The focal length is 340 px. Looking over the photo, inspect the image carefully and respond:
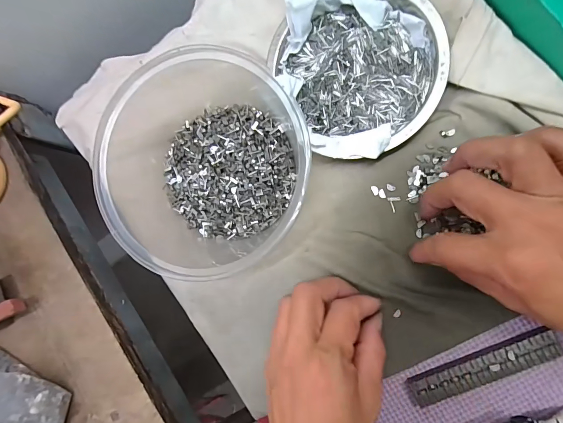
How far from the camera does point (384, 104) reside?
0.25 m

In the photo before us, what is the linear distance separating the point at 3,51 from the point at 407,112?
1.173 ft

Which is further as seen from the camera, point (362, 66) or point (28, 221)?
point (28, 221)

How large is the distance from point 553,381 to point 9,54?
0.51 m

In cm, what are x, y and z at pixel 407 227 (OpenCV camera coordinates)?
(9.1, 1.2, 24.9)

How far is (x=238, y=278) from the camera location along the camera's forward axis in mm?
272

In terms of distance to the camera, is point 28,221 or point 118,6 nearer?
point 28,221

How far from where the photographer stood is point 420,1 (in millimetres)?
227

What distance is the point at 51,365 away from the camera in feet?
0.92

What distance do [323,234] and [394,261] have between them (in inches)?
2.15

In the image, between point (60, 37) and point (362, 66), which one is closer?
point (362, 66)

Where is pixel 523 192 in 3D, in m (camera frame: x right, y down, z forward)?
(0.123, -0.009, 0.175)

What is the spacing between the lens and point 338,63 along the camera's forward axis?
25.4 centimetres

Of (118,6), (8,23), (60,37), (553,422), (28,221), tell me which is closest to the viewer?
(553,422)

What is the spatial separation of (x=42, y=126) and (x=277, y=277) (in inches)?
11.01

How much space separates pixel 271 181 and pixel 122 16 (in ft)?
1.04

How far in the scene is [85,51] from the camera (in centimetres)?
38.7

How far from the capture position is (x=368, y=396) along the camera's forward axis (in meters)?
0.20

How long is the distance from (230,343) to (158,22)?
1.327ft

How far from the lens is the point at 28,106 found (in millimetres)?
335

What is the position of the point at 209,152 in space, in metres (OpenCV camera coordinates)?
(-0.054, -0.044, 0.257)

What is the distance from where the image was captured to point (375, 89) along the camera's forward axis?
0.822 feet

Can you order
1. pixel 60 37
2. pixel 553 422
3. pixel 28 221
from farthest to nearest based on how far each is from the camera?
1. pixel 60 37
2. pixel 28 221
3. pixel 553 422
